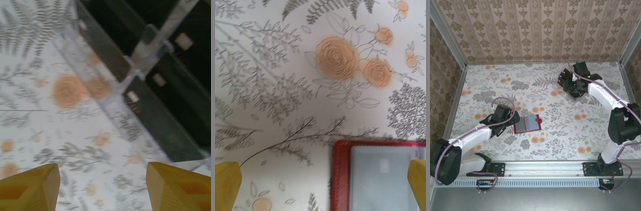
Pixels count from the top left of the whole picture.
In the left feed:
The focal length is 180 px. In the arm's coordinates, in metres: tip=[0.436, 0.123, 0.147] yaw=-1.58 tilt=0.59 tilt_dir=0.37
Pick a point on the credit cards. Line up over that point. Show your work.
Credit cards: pixel (168, 116)
Spot straight below the gripper: (127, 142)
Error right in the image ~ 0.042 m
Error up in the image ~ 0.028 m
Image right, in the arm's axes = (cos(yaw), sin(yaw)) = (cos(-1.58), sin(-1.58)) = (-0.009, -1.000)
Image up, in the arm's axes = (-sin(yaw), cos(yaw)) = (1.000, -0.009)
Move = error right * image right + error up * image up = 0.042 * (-0.009, -1.000) + 0.028 * (1.000, -0.009) = (0.028, -0.042) m
New position = tip + move = (0.436, 0.123) + (0.028, -0.042) = (0.464, 0.081) m
Length of the move = sqrt(0.028**2 + (-0.042)**2) = 0.050 m
Already lined up (within 0.02 m)? 0.050 >= 0.02, so no
